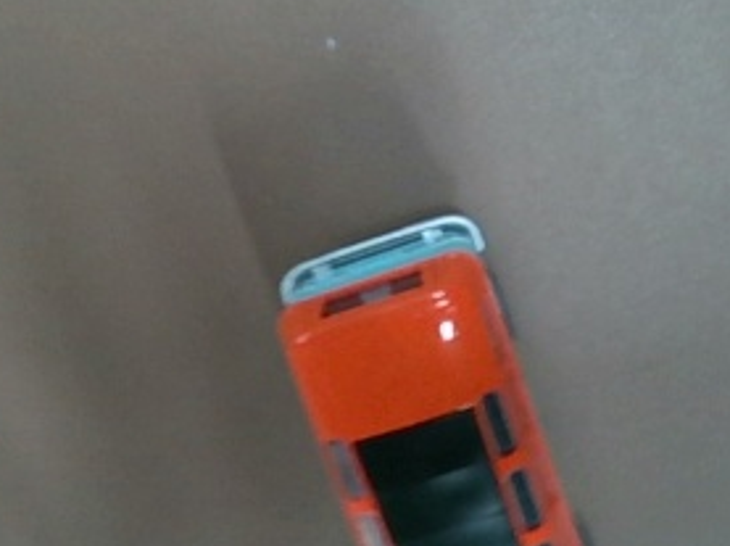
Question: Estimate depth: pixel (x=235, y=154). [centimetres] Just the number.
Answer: 25.6

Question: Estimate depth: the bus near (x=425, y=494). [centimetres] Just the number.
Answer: 21.7

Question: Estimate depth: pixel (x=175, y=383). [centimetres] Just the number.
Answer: 27.0

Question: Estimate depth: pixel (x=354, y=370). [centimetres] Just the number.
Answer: 21.4

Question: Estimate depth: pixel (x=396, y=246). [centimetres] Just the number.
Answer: 24.9

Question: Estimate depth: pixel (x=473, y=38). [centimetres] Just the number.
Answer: 24.7

